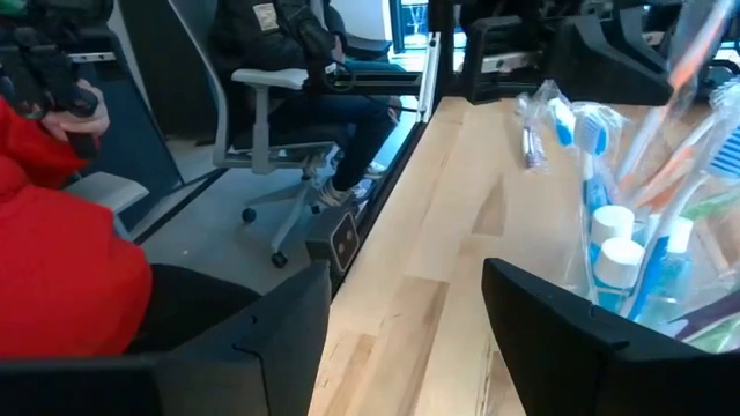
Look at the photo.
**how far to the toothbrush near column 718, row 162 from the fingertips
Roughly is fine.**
15cm

